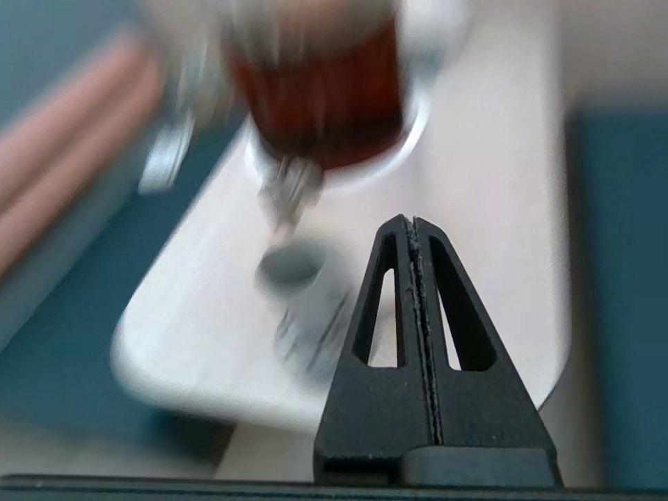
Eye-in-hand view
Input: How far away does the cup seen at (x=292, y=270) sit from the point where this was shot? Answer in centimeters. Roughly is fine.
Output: Roughly 53 cm
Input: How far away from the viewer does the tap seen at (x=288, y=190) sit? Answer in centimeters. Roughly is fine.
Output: Roughly 45 cm
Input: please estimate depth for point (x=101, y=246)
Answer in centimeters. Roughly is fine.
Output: Roughly 139 cm
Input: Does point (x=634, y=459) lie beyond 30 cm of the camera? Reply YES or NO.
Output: YES
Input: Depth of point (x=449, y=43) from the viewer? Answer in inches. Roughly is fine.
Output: Roughly 41 in
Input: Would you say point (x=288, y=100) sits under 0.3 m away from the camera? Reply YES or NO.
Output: NO
